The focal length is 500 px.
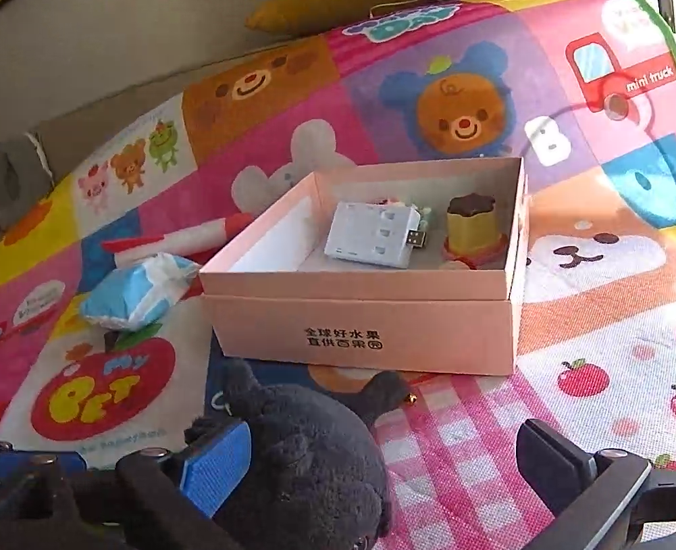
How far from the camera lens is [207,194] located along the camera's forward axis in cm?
55.3

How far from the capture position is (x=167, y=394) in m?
0.330

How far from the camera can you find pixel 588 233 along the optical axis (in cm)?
39.3

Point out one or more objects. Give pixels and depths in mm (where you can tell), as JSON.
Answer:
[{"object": "pink box", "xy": [375, 323], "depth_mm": 282}, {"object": "black plush", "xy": [307, 459]}]

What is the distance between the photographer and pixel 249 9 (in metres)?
1.218

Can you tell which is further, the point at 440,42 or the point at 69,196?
the point at 69,196

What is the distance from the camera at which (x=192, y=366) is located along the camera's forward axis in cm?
35.2

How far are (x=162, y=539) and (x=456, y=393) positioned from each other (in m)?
0.226

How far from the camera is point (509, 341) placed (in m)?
0.256

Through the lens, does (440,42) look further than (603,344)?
Yes

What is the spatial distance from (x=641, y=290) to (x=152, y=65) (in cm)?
141.2

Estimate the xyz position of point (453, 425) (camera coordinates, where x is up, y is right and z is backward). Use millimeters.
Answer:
(-77, 59, -247)

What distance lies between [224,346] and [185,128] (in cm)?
33.9

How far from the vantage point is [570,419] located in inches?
8.97

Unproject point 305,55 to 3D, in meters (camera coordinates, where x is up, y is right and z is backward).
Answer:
(0.250, -0.040, -0.538)

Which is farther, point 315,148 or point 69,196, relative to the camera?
point 69,196

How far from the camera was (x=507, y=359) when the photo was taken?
0.862ft

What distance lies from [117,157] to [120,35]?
3.229 feet
